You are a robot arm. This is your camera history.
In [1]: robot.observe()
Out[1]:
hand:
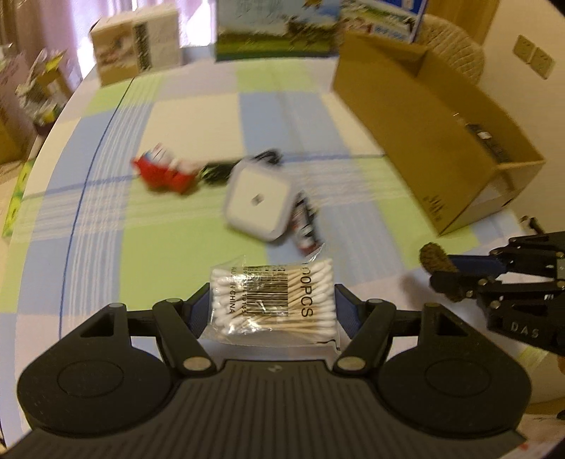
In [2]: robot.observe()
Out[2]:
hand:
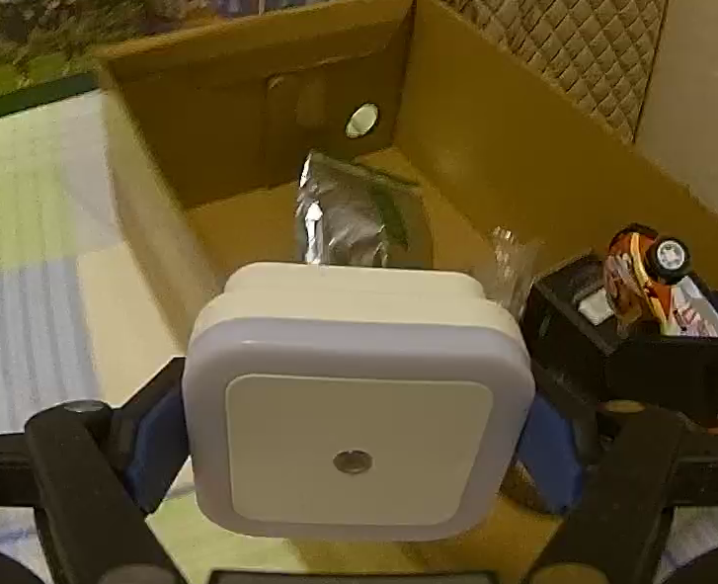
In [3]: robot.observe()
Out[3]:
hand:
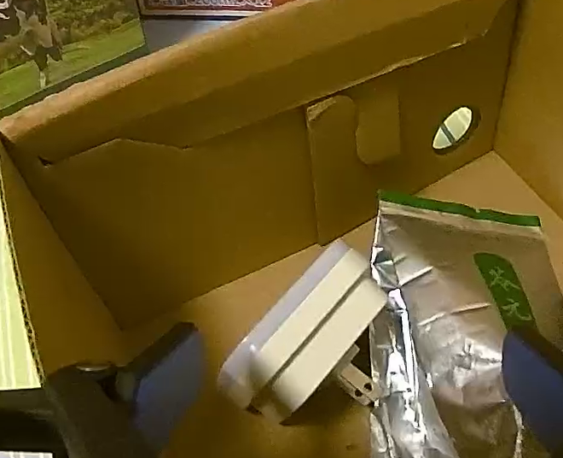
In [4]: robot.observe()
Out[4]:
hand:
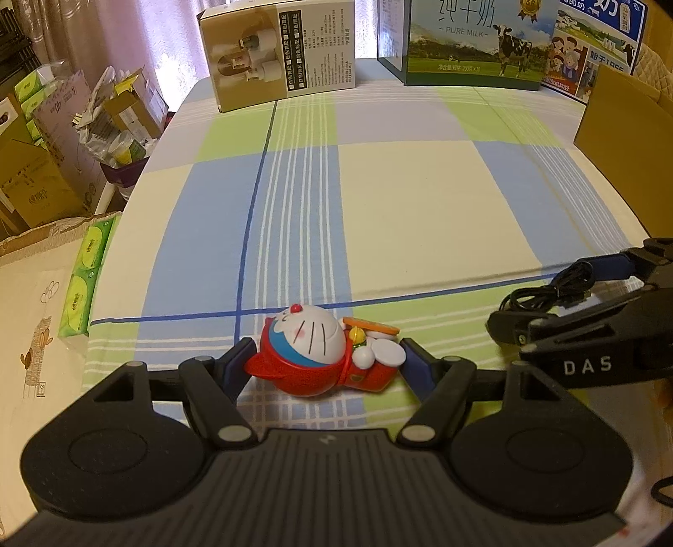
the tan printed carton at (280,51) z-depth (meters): 0.30
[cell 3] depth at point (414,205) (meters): 0.26
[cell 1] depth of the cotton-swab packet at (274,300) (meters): 0.14
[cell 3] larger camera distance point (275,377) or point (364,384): point (364,384)
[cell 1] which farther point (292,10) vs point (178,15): point (292,10)
